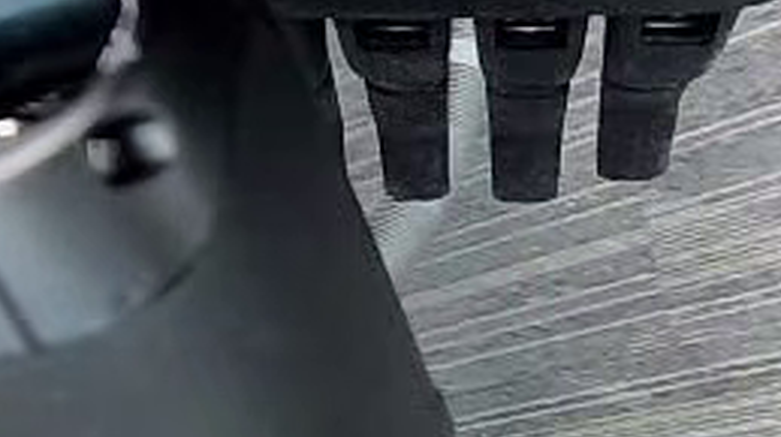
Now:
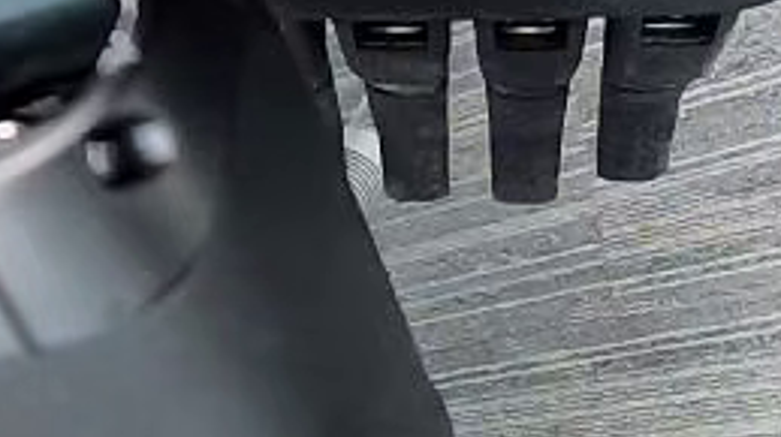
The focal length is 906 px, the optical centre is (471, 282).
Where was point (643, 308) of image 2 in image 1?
[704, 337]
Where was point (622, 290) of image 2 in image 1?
[681, 319]
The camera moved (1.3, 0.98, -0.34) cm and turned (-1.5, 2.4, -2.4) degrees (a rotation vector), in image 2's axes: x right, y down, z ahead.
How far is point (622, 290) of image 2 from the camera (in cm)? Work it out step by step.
Same point in image 1: (681, 319)
Lens distortion: small
Corrected for the turn = (681, 319) rotated by (1.5, -2.4, 2.4) degrees = (640, 303)
Shift in x = 640 - 622 = 18 px
Pixels from centre = 640 - 471 = 169 px
Depth = (focal length · move right - pixels from centre · move ahead) / shift = (906 · 1.3 - 169 · (-0.34)) / 18 = (1177.8 - (-57.46)) / 18 = 1235.26 / 18 = 68.6 cm
